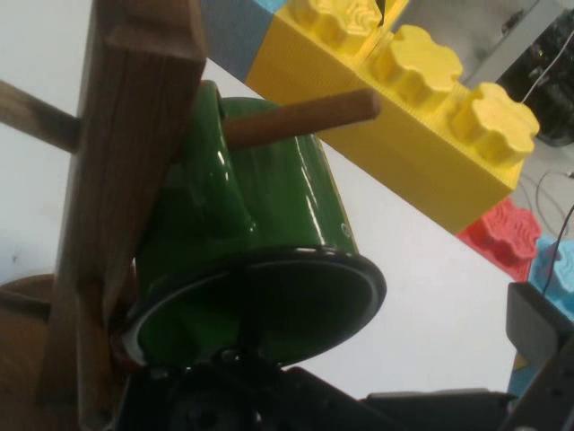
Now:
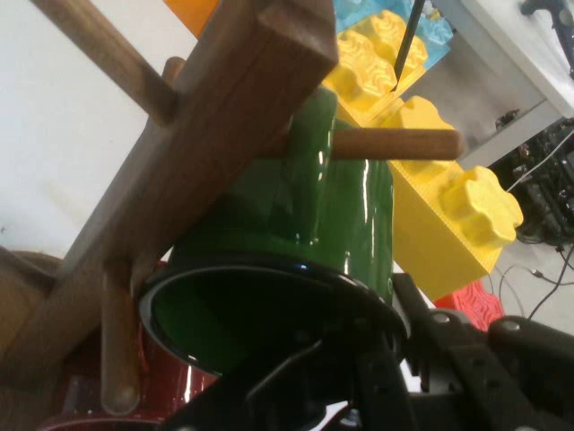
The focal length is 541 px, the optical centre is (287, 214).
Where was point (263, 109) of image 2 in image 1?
[152, 120]
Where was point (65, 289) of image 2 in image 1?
[55, 314]
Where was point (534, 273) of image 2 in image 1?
[569, 175]
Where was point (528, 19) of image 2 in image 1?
out of view
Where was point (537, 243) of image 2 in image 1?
[568, 144]
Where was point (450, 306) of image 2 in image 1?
[481, 231]
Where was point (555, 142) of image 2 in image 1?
[566, 35]
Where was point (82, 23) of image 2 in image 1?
out of view
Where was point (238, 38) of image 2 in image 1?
[98, 62]
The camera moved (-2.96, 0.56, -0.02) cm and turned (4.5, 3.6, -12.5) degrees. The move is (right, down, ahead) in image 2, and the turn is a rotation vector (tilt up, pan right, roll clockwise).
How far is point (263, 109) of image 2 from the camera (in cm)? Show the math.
Same point in image 1: (152, 120)
Lens distortion: small
With the camera's turn undone = (152, 120) rotated by (-4.5, -3.6, 12.5) degrees = (137, 131)
Parallax in x = 137 - 263 = -126 px
Pixels from centre = 137 - 287 = -150 px
Depth = (focal length * move right - pixels from centre * move ahead) / parallax = (541 * (-2.96) - (-150) * (-0.02)) / (-126) = (-1601.36 - 3) / (-126) = -1604.36 / (-126) = 12.7 cm
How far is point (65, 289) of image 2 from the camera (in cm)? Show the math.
Same point in image 1: (55, 314)
Lens distortion: small
With the camera's turn undone = (55, 314) rotated by (-4.5, -3.6, 12.5) degrees = (-12, 303)
Parallax in x = -12 - 65 = -77 px
Pixels from centre = -12 - 287 = -299 px
Depth = (focal length * move right - pixels from centre * move ahead) / parallax = (541 * (-2.96) - (-299) * (-0.02)) / (-77) = (-1601.36 - 5.98) / (-77) = -1607.34 / (-77) = 20.9 cm
